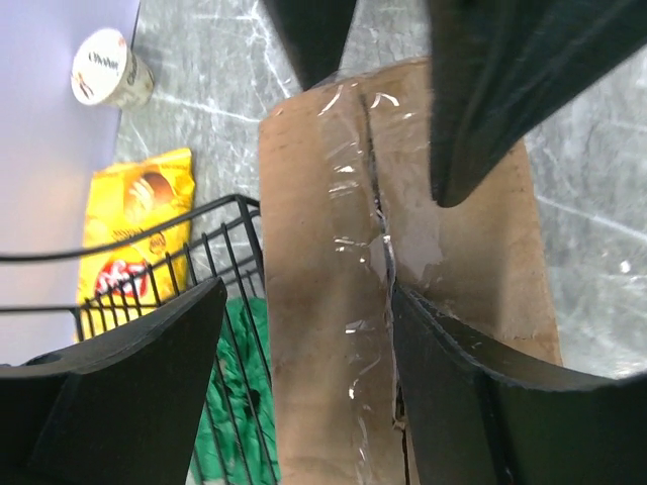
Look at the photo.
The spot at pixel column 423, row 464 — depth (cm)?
10.3 centimetres
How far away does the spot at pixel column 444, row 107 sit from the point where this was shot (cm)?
9.3 centimetres
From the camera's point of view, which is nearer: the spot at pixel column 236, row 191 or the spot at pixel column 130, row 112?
The spot at pixel column 236, row 191
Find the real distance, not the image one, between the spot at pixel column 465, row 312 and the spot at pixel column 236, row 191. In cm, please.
35.0 centimetres
